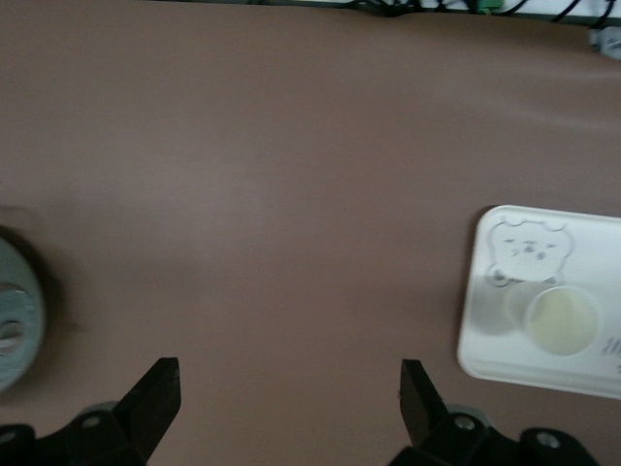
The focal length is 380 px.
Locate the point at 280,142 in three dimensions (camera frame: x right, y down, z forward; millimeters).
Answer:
(-43, -124, 492)

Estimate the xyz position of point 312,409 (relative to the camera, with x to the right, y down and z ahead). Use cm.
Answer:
(-0.1, 23.3, 50.9)

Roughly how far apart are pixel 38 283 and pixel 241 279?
28.0 centimetres

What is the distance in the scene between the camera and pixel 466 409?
0.492 metres

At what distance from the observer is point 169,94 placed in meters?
0.500

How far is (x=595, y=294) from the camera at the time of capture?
46.9 centimetres

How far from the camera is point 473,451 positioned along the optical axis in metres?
0.095

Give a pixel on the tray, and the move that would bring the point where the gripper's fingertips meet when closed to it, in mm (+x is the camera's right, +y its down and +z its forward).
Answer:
(482,291), offset (226, 7, 314)

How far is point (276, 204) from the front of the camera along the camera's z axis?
497 mm

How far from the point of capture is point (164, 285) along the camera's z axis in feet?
1.695

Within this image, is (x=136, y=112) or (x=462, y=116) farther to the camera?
(x=136, y=112)

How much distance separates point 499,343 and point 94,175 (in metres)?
0.586

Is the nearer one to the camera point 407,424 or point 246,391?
point 407,424

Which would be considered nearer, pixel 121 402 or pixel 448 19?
pixel 121 402

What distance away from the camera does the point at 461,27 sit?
465mm

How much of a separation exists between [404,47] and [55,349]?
633 mm

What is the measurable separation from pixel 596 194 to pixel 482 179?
14.0 centimetres

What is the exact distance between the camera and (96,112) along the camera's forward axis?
0.510 meters
